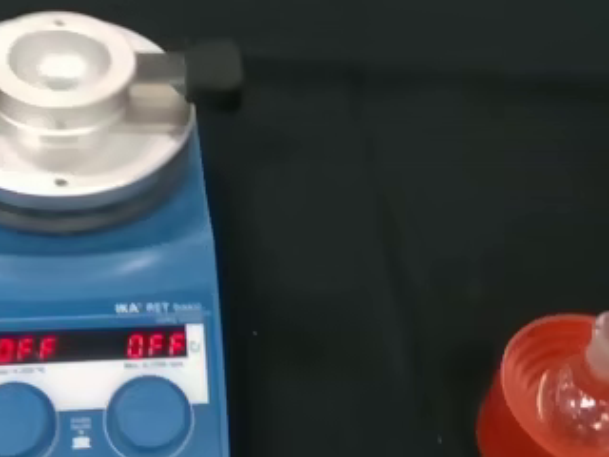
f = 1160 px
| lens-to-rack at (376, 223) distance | Not in view |
| pixel (337, 136) depth value | 30in |
| farther from viewpoint the blue hotplate at (56, 330) vs pixel (602, 111) | Pixel (602, 111) |
| pixel of the round-bottom flask | (598, 389) |
